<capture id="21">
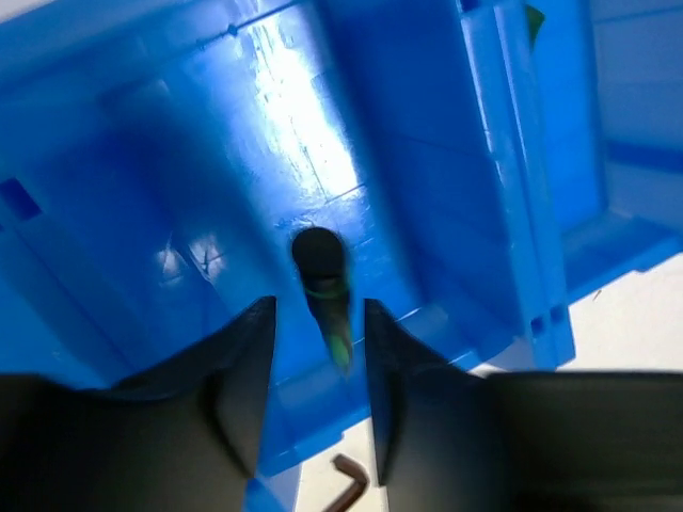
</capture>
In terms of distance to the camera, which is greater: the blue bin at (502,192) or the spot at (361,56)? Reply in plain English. That's the spot at (361,56).
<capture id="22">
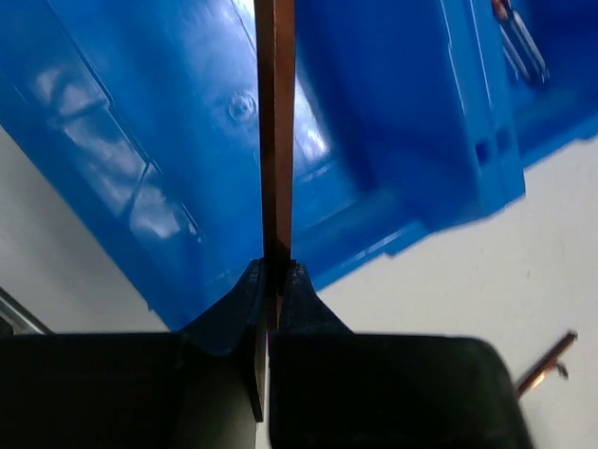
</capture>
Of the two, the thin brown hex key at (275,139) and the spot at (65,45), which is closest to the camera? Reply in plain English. the thin brown hex key at (275,139)
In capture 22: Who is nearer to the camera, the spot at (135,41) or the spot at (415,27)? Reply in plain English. That would be the spot at (415,27).
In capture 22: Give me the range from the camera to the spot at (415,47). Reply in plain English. I'd say 15.0 cm.
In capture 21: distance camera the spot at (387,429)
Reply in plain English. It's about 7.3 cm away.
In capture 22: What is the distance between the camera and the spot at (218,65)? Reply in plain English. Depth: 21.6 cm.
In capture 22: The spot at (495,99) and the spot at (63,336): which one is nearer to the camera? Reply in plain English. The spot at (63,336) is closest.
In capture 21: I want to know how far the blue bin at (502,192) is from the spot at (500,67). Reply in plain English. 4.3 cm or so.
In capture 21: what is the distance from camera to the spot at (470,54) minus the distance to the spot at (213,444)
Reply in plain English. By about 5.7 cm.
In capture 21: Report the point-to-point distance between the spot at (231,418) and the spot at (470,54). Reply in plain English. About 12.6 cm, straight-line.
